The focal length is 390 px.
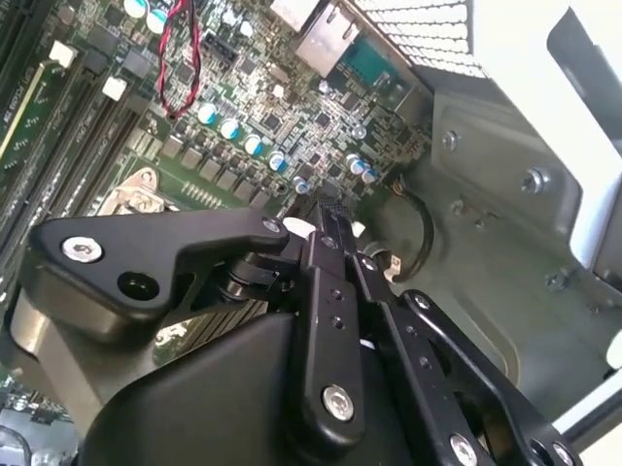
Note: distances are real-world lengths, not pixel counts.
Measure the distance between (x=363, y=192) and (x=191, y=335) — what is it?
0.462 ft

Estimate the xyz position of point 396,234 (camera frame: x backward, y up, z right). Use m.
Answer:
(-0.210, -0.001, 0.047)

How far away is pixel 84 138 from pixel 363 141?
138 mm

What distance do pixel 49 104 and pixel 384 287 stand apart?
15.6 cm

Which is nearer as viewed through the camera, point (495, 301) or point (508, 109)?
point (508, 109)

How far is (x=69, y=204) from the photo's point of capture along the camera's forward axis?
189mm

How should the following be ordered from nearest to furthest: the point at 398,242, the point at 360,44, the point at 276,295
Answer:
the point at 276,295
the point at 360,44
the point at 398,242

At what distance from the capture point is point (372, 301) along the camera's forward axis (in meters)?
0.103

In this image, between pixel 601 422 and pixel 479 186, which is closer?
pixel 601 422

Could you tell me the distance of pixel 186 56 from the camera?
0.171 m

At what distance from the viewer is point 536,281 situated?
0.133m

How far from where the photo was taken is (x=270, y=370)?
0.236 ft

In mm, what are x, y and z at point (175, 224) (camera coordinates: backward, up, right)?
(-88, 2, -31)

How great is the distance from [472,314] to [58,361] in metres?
0.140

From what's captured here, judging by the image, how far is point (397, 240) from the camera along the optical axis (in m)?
0.207

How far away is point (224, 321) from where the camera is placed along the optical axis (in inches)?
9.57

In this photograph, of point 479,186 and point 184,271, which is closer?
point 184,271

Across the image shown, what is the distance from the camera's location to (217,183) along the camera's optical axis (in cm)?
19.6

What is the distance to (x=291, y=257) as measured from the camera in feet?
0.375

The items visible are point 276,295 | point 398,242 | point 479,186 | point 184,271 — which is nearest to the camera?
point 184,271

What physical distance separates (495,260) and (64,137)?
0.195 m

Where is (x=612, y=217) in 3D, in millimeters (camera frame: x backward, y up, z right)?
(-88, 3, 70)

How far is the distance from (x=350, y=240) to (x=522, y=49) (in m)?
0.084
